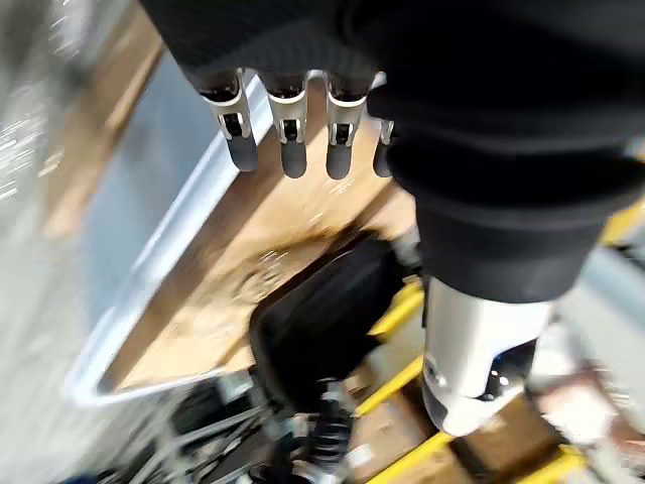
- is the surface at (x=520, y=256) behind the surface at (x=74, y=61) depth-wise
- no
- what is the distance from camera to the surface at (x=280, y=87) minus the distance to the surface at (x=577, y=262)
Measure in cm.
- Depth difference is 3.9 cm.
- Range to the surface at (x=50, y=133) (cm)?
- I'd estimate 49.7 cm.
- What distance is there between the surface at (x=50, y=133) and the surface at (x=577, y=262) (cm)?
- About 70.2 cm apart.
